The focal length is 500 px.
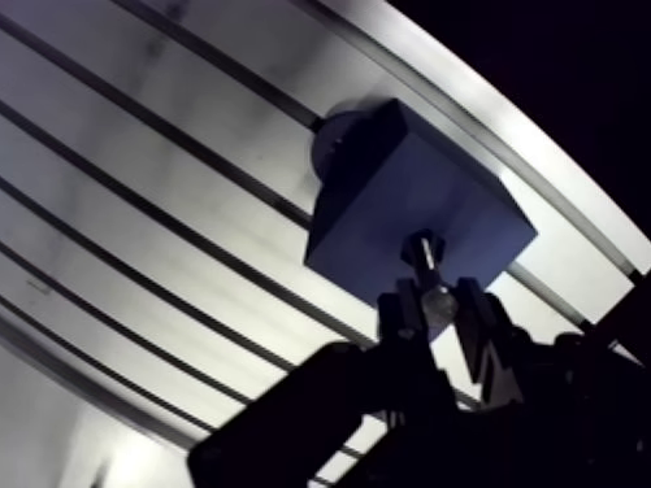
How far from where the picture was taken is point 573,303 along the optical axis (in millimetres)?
301

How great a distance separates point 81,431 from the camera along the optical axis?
1.255 ft

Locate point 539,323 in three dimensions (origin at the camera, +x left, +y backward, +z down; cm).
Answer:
(-14.4, -31.1, 5.4)

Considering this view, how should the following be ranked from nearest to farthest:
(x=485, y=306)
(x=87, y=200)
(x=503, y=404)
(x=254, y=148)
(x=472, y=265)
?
1. (x=503, y=404)
2. (x=485, y=306)
3. (x=472, y=265)
4. (x=254, y=148)
5. (x=87, y=200)

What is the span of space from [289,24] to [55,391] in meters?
0.337

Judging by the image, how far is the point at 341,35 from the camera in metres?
0.239

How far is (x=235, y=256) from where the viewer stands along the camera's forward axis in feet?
0.982

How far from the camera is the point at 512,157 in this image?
0.266 meters

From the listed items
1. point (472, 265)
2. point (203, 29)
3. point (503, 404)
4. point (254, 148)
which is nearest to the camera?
point (503, 404)

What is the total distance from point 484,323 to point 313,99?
0.517 feet

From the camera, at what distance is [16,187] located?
0.958 ft

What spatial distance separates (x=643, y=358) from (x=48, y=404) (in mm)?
1846

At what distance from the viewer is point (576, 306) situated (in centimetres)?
30.3

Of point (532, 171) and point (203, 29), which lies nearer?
point (203, 29)

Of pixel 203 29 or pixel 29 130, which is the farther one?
pixel 29 130

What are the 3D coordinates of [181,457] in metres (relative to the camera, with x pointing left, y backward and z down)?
(0.125, -0.387, 0.182)

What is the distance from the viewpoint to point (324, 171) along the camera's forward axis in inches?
10.23

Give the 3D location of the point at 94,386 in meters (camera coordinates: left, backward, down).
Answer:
(0.190, -0.365, 0.115)

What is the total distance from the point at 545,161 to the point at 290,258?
15.9 cm

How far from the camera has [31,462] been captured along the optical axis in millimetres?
420

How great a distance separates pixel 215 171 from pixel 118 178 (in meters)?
0.062

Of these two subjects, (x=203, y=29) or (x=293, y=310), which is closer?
(x=203, y=29)

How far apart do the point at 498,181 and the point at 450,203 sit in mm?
63
